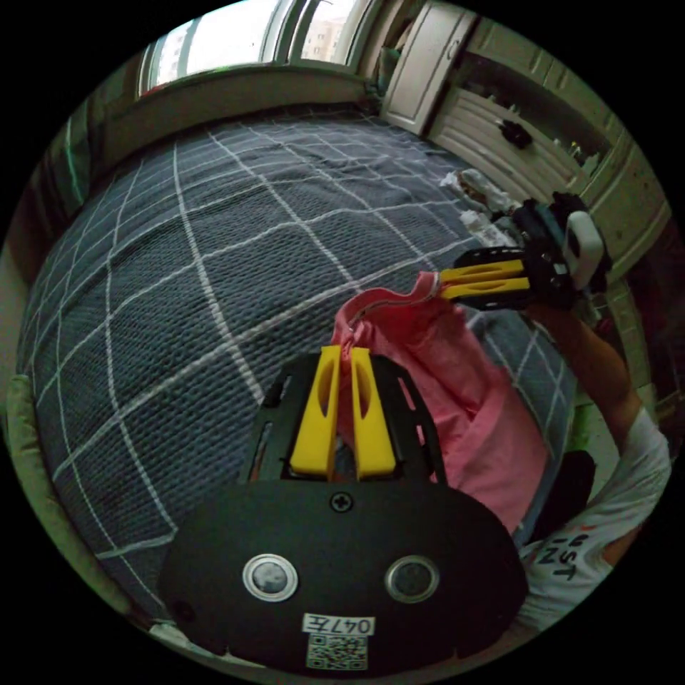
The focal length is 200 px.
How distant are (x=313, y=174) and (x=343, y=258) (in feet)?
1.041

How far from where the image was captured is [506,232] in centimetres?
43.8

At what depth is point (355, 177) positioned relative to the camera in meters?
0.428

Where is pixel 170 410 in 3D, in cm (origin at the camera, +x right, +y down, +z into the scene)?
(-18.6, 6.5, 15.8)

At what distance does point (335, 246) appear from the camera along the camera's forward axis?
11.65 inches

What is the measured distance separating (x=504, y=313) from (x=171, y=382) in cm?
59.2

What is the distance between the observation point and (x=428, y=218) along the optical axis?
420mm

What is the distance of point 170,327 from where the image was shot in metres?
0.185

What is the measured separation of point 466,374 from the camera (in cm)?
23.5

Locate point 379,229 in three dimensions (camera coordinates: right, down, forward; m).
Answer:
(0.065, -0.231, 0.347)

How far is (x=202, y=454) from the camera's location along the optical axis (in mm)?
154

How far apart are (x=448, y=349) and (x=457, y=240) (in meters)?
0.356

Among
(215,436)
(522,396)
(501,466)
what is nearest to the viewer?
(215,436)

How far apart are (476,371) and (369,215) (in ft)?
1.159

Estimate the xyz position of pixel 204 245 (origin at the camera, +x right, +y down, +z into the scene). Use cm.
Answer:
(-21.8, -15.9, 24.0)

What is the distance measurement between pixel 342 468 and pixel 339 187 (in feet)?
1.774

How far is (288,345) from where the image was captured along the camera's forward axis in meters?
0.219

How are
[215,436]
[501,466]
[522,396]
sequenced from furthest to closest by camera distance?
[522,396], [501,466], [215,436]

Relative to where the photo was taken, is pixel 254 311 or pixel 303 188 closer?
pixel 254 311

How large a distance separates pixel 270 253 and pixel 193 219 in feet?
0.620

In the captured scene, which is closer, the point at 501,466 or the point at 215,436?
the point at 215,436

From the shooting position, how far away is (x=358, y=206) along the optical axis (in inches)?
14.38

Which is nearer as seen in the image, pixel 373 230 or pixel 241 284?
pixel 241 284
